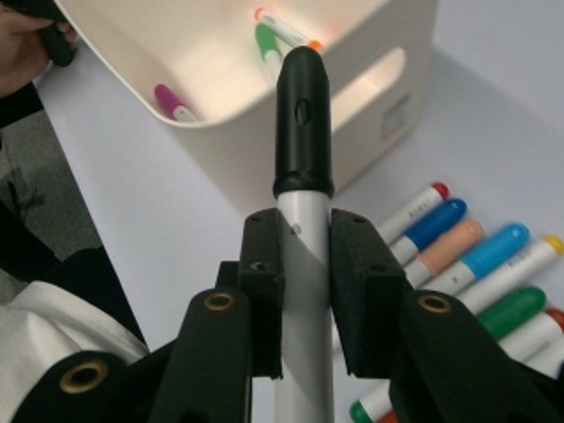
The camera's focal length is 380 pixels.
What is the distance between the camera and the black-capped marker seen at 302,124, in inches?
3.9 in.
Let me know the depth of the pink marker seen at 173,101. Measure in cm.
35.4 cm from the camera.
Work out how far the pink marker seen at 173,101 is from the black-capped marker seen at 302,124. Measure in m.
About 0.287 m, straight-line.
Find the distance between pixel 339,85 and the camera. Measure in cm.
It's about 19.2 cm away.
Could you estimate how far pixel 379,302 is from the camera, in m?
Pixel 379,302 sits about 0.073 m away.
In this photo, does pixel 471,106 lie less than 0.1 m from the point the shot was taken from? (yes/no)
no
